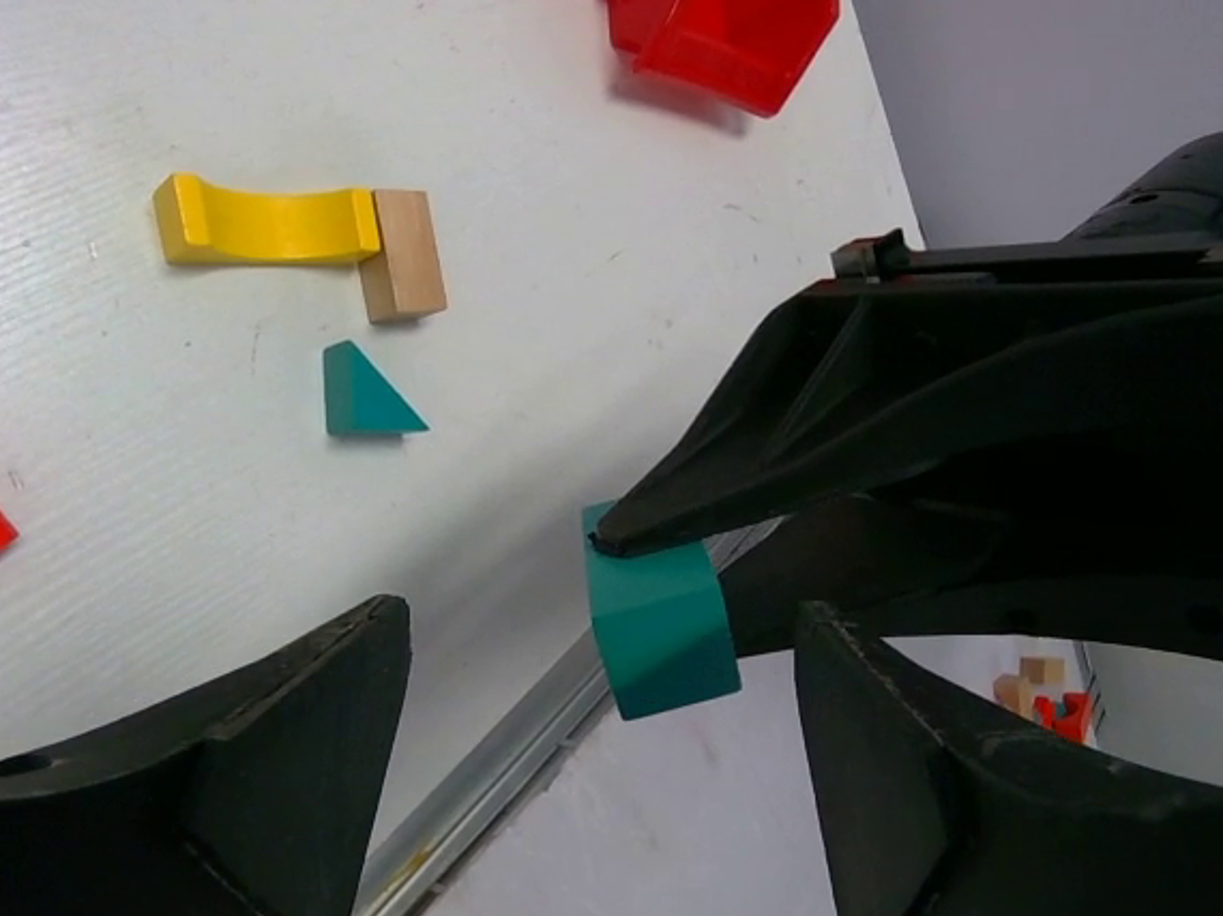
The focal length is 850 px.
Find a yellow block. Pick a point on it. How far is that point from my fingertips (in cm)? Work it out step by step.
Where the fingertips would meet: pixel (597, 617), depth ≈ 14.9 cm
Yellow block: pixel (207, 224), depth ≈ 29.5 cm
Forward = object depth − fingertip depth = 29.5 − 14.9 = 14.6 cm
Right of the fingertips ≈ -14.3 cm
Down from the fingertips ≈ -12.2 cm
Distance = √(forward² + right² + down²) = √(14.6² + (-14.3)² + (-12.2)²) = 23.8 cm
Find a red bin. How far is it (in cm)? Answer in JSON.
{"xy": [745, 52], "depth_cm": 47.2}
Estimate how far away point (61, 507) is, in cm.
28.4
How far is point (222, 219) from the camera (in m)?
0.303
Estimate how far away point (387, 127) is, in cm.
36.8
